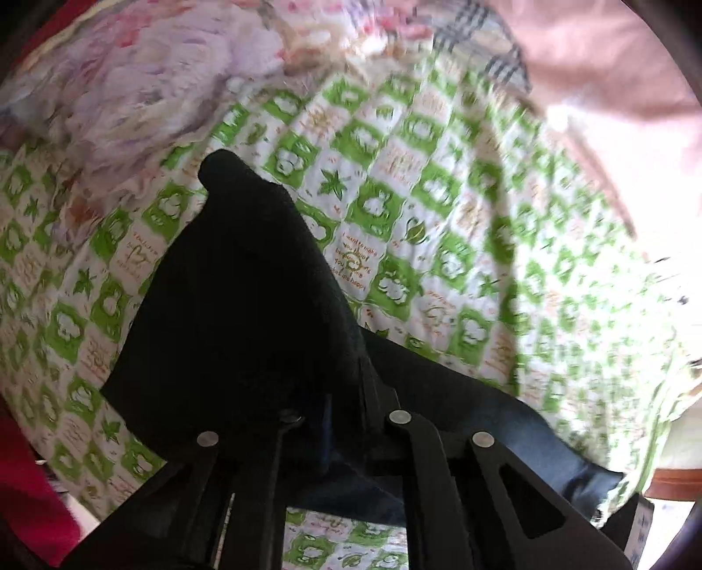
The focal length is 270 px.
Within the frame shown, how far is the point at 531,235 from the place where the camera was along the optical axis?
0.24 meters

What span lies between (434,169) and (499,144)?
9.5 cm

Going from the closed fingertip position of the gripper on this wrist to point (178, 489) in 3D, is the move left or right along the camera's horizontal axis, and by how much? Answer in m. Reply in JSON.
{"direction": "left", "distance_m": 0.042}

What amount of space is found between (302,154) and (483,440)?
23.0 centimetres

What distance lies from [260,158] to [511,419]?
30.7 cm

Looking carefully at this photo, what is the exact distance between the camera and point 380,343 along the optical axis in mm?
193

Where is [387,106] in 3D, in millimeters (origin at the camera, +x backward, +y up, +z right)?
(-222, 189, 42)

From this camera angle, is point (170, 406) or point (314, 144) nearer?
point (170, 406)

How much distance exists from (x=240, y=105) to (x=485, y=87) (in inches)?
11.25

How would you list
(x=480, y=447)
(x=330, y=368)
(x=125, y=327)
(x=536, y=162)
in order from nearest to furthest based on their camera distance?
(x=480, y=447)
(x=330, y=368)
(x=125, y=327)
(x=536, y=162)

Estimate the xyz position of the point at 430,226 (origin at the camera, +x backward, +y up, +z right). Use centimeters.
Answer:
(-22.2, 5.9, 7.4)

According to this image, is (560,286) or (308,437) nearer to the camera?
(308,437)

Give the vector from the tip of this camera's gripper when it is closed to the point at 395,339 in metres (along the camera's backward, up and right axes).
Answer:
(-0.082, -0.001, 0.041)

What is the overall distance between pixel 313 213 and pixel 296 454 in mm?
180

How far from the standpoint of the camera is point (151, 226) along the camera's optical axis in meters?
0.18

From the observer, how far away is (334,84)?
211mm

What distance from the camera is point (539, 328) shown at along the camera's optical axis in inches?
9.38

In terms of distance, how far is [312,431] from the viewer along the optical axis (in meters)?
0.07

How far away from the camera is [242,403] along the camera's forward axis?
144 millimetres

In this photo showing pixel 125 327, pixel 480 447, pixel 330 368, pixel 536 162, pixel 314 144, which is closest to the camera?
pixel 480 447

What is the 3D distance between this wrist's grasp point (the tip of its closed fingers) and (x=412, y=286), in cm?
11.2

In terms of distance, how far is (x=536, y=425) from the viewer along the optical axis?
0.625ft

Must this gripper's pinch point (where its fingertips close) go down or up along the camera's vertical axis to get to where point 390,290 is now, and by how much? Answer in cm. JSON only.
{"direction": "up", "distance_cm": 3.8}

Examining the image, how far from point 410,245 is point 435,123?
13.9cm

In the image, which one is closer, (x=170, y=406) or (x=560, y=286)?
(x=170, y=406)

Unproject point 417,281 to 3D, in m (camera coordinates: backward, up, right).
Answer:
(-0.219, 0.011, 0.060)

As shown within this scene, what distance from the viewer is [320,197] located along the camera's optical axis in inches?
8.26
